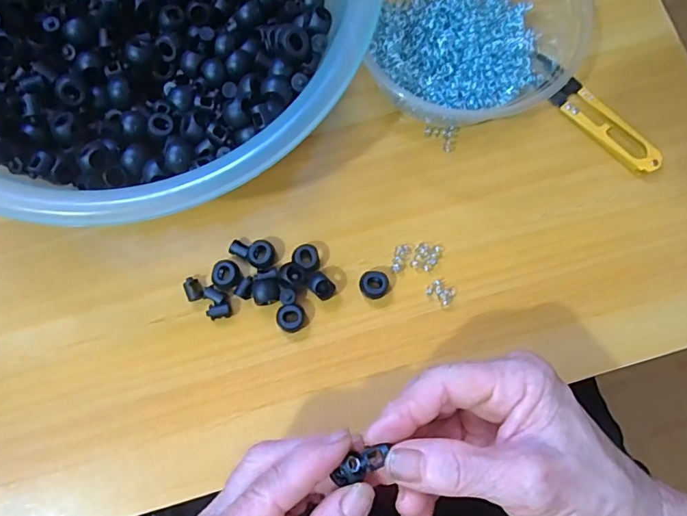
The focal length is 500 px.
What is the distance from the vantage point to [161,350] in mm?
297

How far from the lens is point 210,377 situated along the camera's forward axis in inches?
11.59

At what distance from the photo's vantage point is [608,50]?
1.156 feet

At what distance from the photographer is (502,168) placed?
332 millimetres

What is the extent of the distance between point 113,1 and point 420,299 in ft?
0.835

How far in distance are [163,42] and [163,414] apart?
223 mm

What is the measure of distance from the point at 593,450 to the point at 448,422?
6.6 cm

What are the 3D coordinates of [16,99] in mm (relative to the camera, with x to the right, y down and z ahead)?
(-179, -87, 259)

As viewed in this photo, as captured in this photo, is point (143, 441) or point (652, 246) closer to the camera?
point (143, 441)

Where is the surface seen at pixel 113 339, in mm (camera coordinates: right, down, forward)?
(-142, 50, 297)

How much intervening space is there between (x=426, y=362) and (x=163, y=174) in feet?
0.617

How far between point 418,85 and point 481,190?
78 millimetres

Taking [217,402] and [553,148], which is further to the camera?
[553,148]

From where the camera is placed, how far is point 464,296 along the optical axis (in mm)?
314

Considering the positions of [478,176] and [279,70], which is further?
[478,176]

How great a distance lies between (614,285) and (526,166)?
92 millimetres

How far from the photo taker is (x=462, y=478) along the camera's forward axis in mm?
214

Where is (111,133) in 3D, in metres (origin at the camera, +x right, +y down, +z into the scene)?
(-0.134, -0.072, 0.278)

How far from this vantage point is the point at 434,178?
330mm

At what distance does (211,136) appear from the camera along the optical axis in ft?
0.888

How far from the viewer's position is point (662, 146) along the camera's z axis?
1.104ft
